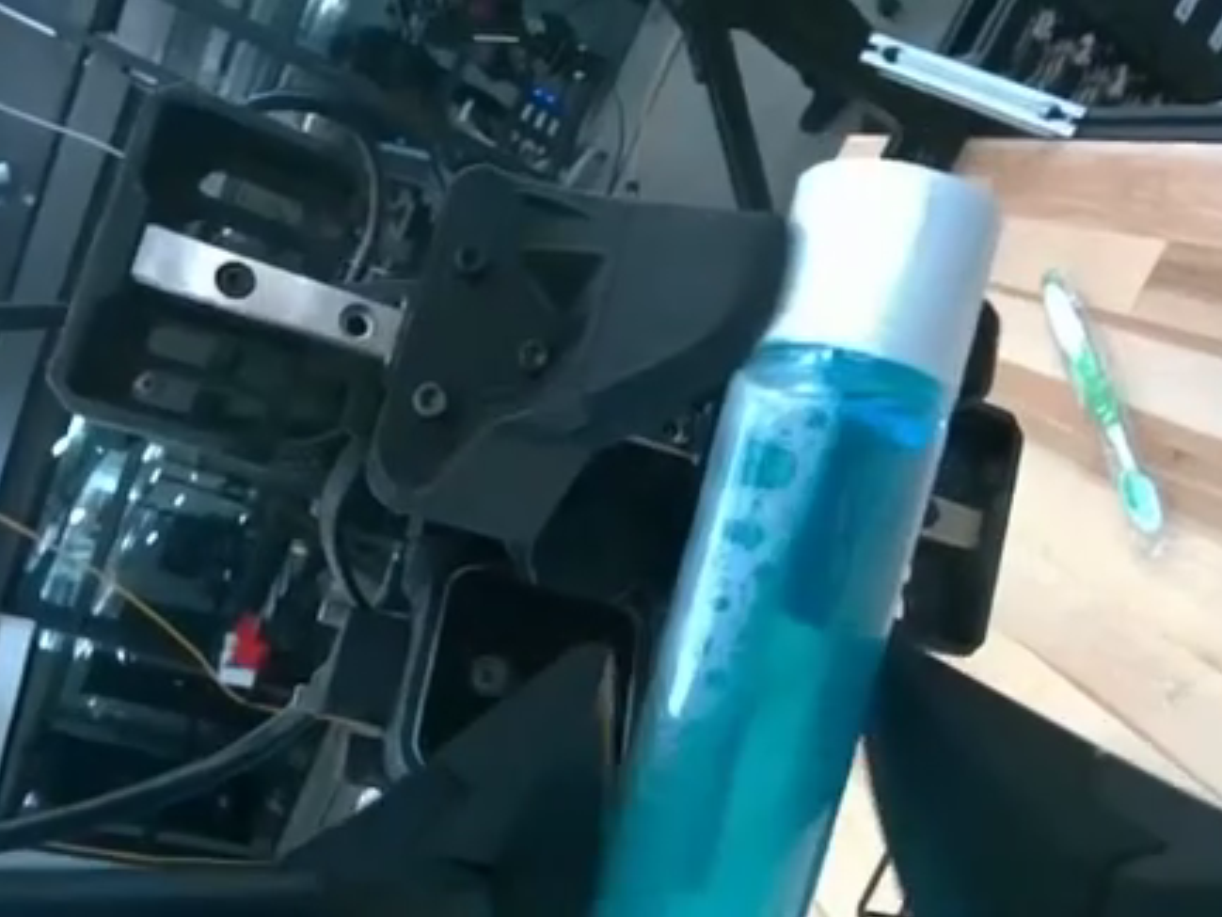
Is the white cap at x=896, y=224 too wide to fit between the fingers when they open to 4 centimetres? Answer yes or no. no
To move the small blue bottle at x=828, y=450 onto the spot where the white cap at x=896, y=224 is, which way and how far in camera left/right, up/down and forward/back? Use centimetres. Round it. 1 right, then 2 up, then 0 forward
